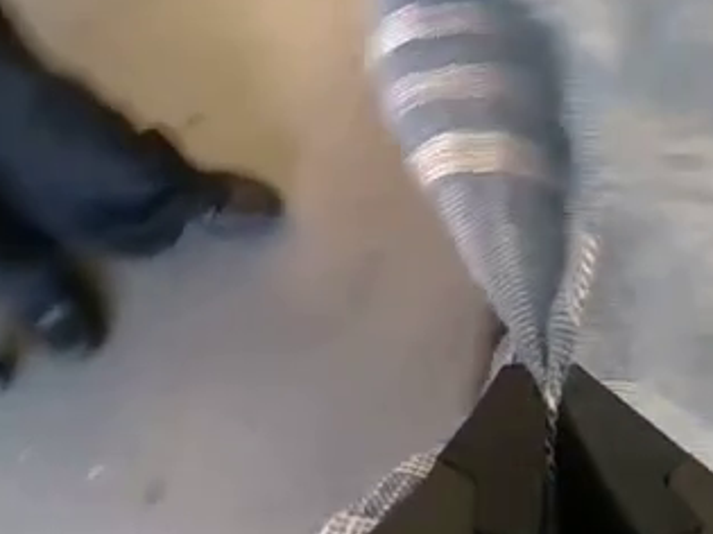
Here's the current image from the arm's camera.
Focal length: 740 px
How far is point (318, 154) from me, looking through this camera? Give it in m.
1.208 meters.
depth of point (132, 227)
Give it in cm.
110.5 centimeters.
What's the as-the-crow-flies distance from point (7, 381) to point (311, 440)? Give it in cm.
47.0 centimeters.
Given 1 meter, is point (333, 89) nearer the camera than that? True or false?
False.
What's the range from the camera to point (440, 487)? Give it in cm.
6.7 centimeters.
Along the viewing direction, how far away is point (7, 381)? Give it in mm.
1177 millimeters.
